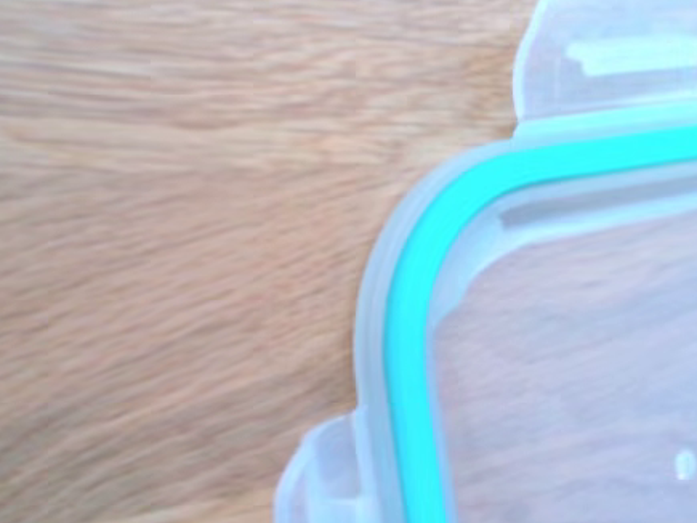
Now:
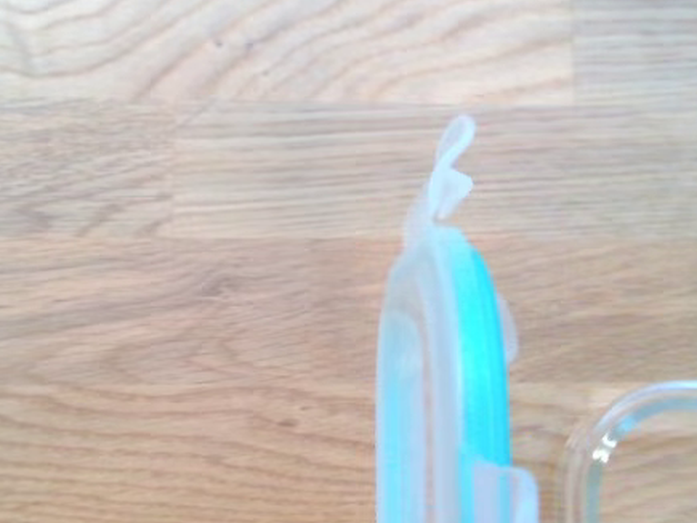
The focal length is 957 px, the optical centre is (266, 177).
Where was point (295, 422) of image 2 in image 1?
out of view
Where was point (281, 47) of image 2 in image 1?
out of view
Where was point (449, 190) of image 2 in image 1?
out of view
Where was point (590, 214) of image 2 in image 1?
out of view
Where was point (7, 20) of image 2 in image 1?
out of view
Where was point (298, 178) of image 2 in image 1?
out of view
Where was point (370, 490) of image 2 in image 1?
out of view
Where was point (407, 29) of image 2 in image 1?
out of view
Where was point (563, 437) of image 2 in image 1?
out of view
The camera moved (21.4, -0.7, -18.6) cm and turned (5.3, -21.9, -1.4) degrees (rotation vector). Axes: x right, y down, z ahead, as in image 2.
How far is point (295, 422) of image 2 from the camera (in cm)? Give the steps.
Same point in image 1: out of view, so can't triangulate
Depth by eye ≈ 33.1 cm
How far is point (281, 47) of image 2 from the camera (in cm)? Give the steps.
Same point in image 1: out of view, so can't triangulate
Depth by eye ≈ 35.4 cm
